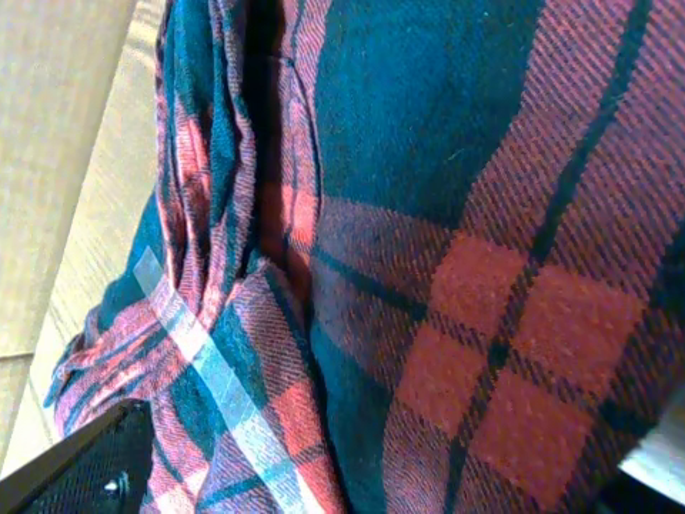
the garment at (448, 236) offset from gripper (L/R) (m; positive means right): +0.025
sensor-to-garment at (448, 236) distance (m): 0.080
in-hand camera vertical offset from the tool axis to the garment at (448, 236) (m; positive means down): -0.040
